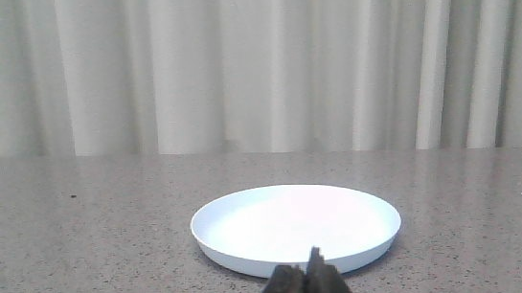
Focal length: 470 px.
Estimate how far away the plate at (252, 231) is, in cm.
39.9
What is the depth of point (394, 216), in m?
0.417
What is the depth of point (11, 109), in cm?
73.2
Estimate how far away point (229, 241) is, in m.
0.412
